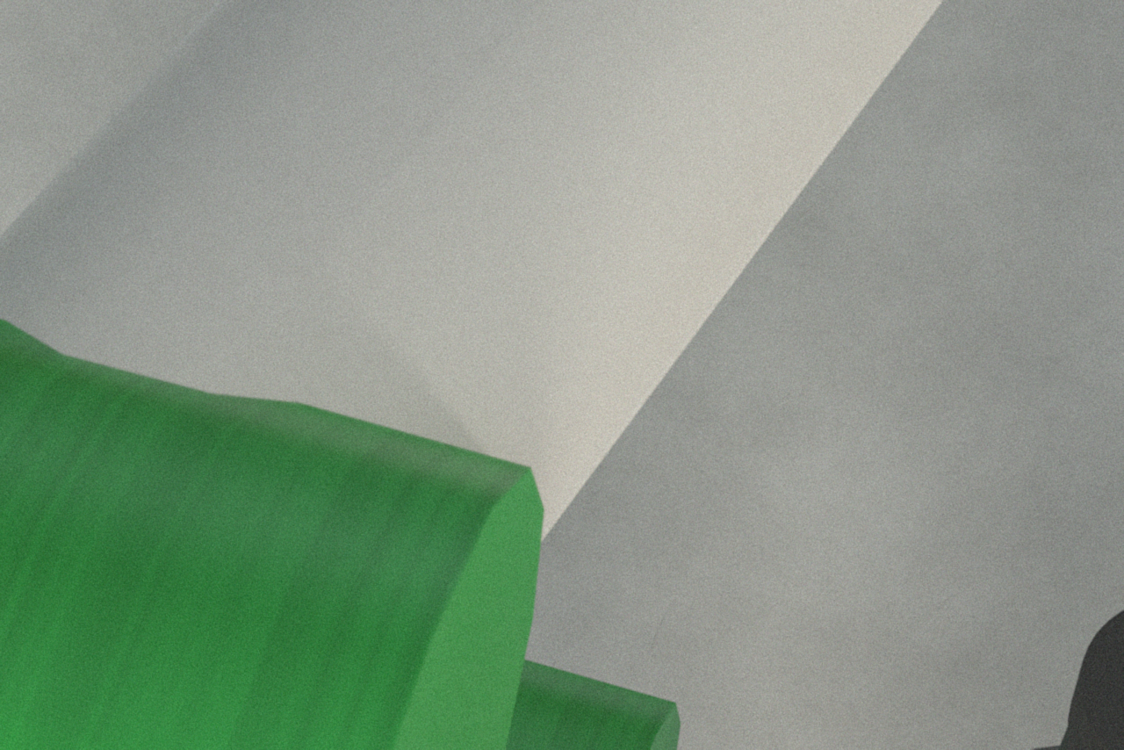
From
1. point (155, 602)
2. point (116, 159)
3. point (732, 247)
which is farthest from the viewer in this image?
point (732, 247)

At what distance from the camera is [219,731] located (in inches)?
17.77

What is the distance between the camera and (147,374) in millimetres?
494

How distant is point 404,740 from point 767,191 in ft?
0.451

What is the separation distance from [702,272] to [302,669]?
12.2cm

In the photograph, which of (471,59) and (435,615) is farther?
(471,59)

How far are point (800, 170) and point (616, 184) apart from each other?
0.156 feet

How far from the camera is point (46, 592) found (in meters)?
0.458

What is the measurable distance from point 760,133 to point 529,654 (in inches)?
17.00

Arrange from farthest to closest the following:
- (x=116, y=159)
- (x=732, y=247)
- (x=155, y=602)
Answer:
(x=732, y=247)
(x=116, y=159)
(x=155, y=602)

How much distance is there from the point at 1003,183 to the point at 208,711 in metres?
0.610

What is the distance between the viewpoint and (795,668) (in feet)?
3.218

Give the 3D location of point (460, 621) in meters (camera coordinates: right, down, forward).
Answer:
(-0.011, 0.027, 0.473)

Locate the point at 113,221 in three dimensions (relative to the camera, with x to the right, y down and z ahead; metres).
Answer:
(-0.054, -0.018, 0.514)

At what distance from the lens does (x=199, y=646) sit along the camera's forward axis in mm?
456

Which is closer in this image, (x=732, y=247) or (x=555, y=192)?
(x=555, y=192)

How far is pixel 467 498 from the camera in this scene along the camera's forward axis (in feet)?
1.560

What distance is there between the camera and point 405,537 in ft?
1.536

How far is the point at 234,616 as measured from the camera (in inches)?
18.00

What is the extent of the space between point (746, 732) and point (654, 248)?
442 millimetres

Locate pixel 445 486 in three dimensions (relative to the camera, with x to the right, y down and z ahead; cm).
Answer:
(-1.3, 1.2, 47.8)

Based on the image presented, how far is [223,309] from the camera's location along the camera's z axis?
1.648ft

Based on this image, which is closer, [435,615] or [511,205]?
[435,615]
